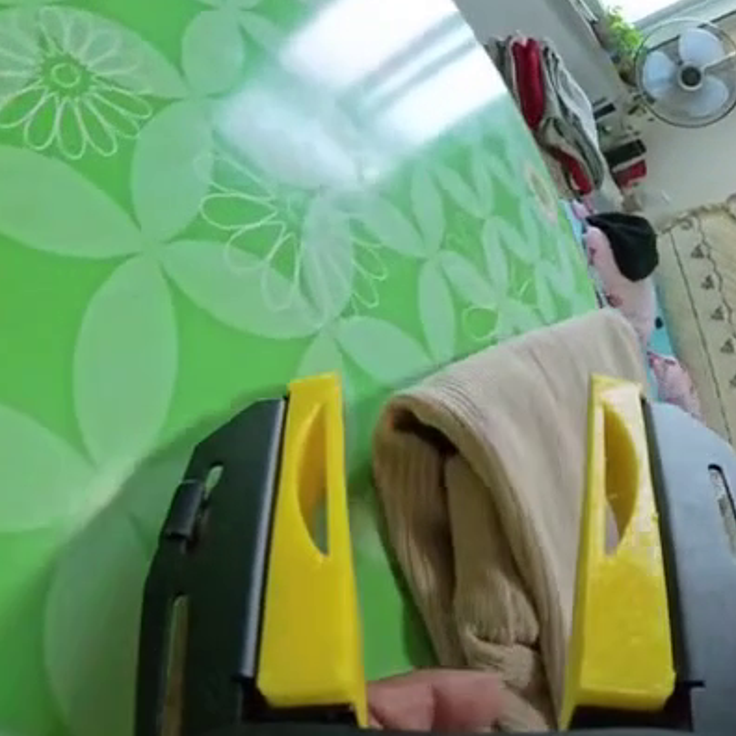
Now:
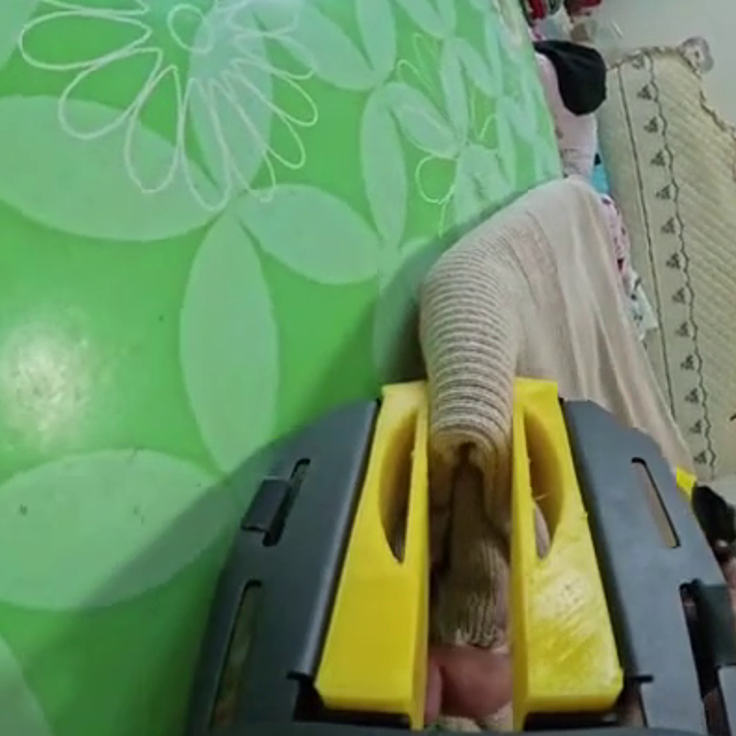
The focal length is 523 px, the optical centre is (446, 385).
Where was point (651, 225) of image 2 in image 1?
[719, 381]
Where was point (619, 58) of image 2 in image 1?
[669, 222]
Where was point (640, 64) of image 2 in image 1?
[689, 225]
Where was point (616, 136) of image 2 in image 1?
[674, 298]
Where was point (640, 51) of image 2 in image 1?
[687, 212]
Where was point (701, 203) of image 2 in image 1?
out of view
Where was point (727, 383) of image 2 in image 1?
out of view
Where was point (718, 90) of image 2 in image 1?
out of view
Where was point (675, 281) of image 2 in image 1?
out of view
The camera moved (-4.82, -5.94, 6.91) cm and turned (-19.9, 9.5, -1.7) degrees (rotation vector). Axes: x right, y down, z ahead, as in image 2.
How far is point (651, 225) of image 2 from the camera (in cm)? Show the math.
In image 1: (719, 381)
Lens distortion: too large to triangulate
Estimated depth ≈ 269.1 cm
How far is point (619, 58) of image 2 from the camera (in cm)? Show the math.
In image 1: (669, 222)
Lens distortion: too large to triangulate
Estimated depth ≈ 266.8 cm
